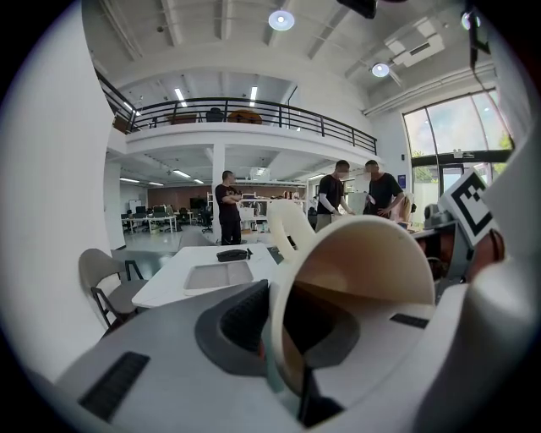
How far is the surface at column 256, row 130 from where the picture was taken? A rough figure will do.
8 feet
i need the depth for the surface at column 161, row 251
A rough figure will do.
9 feet
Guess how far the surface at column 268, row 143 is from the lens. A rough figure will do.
9 feet
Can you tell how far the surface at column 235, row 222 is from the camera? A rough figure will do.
7 feet
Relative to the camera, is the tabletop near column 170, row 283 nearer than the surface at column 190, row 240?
yep
